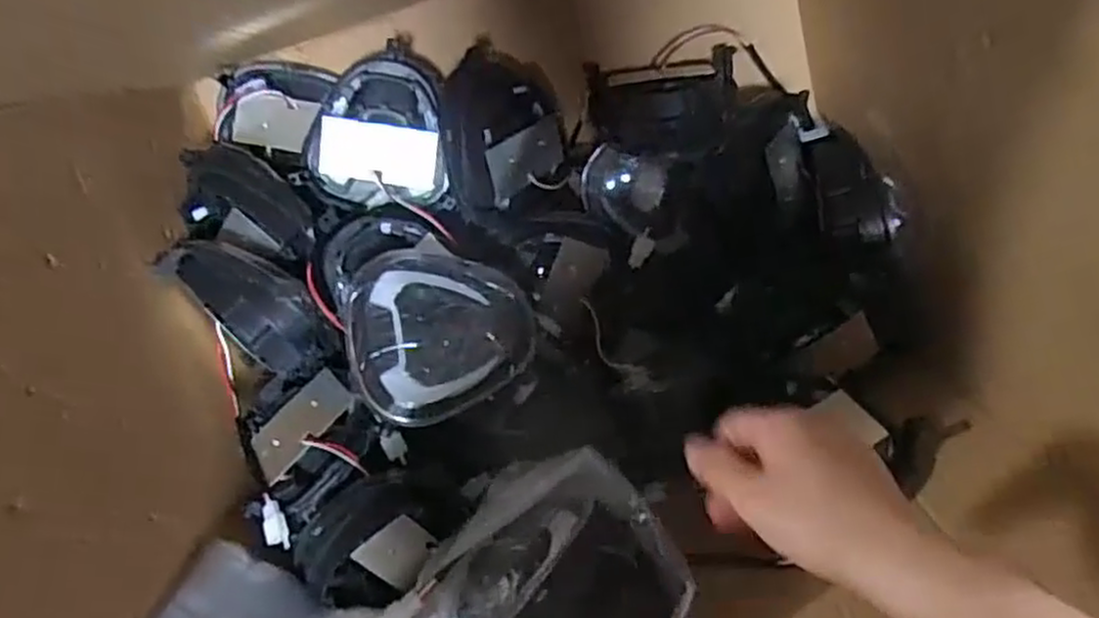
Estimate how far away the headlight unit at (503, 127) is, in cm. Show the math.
Opposite edges: (487, 37), (487, 214)
Real span ≈ 16.7 cm
Span in the image = 214 - 37 = 177 px
Focal length ≈ 750 px
Distance from the camera = focal length × real span / span in the image = 750 × 16.7 / 177 = 70.8 cm
